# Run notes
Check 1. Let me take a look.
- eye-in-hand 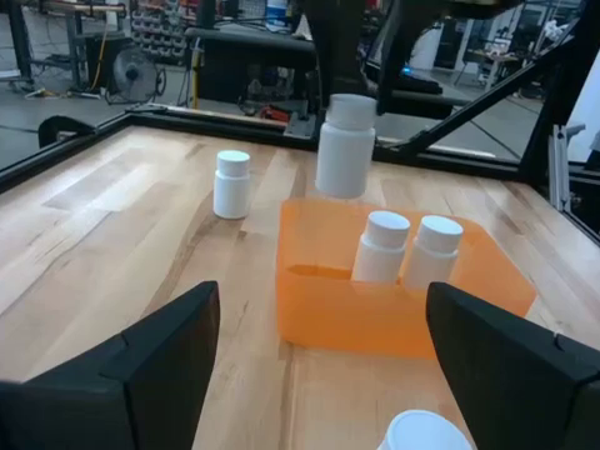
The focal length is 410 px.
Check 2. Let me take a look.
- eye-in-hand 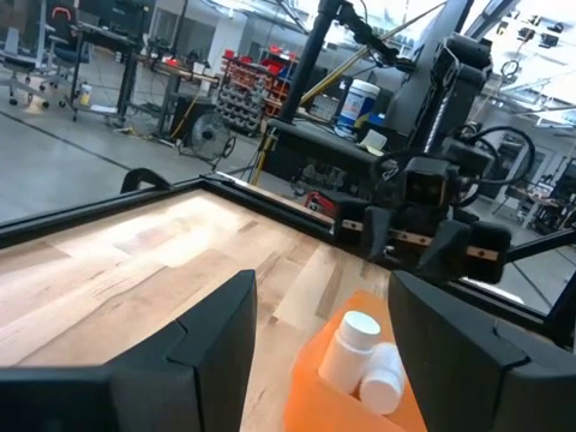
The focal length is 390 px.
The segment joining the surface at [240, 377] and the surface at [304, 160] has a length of 125.9 cm.
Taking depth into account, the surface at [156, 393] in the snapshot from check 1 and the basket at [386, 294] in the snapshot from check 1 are 22.4 cm apart.
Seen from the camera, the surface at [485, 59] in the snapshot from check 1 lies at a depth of 338.7 cm.
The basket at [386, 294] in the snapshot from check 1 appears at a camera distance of 27.4 cm.
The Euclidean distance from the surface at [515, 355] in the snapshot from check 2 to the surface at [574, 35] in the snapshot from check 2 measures 541.6 cm.
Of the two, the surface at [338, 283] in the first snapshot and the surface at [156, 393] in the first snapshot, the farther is the surface at [338, 283] in the first snapshot.
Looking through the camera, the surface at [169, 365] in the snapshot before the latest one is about 7.1 cm away.
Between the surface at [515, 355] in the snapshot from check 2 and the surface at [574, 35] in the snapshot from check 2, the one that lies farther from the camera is the surface at [574, 35] in the snapshot from check 2.
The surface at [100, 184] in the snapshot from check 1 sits 48.5 cm from the camera.
